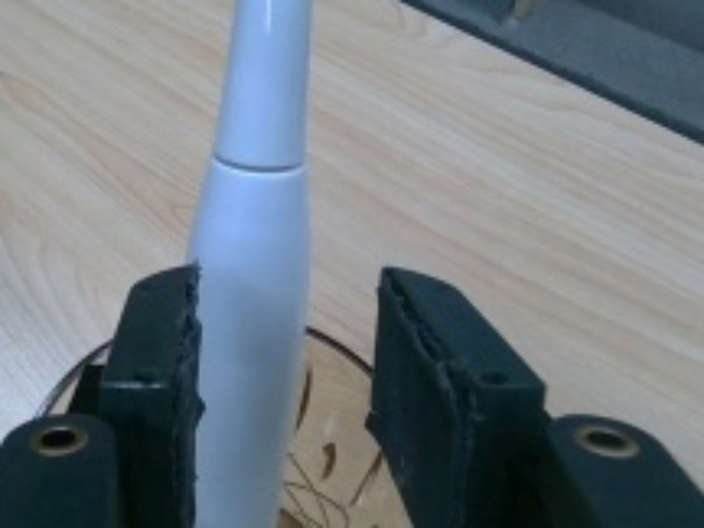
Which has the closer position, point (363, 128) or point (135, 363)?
point (135, 363)

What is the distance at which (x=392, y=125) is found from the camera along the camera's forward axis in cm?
33.6

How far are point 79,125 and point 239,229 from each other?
249mm

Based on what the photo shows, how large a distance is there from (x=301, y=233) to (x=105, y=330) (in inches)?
6.92

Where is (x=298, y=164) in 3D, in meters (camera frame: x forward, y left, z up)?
(0.102, 0.008, 0.014)

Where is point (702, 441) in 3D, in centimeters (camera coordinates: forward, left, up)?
(26.1, -11.6, -6.0)

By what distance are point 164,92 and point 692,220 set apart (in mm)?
237

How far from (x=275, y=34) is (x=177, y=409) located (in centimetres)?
5.3

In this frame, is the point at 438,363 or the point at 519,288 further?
the point at 519,288

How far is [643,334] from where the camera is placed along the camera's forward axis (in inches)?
11.19

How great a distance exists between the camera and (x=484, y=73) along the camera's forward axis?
0.366 m

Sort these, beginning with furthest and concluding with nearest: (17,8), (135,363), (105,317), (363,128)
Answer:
1. (17,8)
2. (363,128)
3. (105,317)
4. (135,363)

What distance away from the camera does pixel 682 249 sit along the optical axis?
31.3 centimetres

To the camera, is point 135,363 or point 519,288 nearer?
point 135,363

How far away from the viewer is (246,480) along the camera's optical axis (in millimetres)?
124

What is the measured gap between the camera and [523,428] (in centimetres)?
7.7

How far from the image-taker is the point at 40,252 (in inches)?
10.45

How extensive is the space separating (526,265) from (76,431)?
249 mm

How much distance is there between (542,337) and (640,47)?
4.289 feet

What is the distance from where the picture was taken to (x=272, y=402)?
11.6cm

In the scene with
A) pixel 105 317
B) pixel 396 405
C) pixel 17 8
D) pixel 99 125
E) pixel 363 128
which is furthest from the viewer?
pixel 17 8

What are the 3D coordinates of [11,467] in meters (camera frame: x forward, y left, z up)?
(0.061, 0.031, -0.019)

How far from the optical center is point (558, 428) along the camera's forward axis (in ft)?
0.247
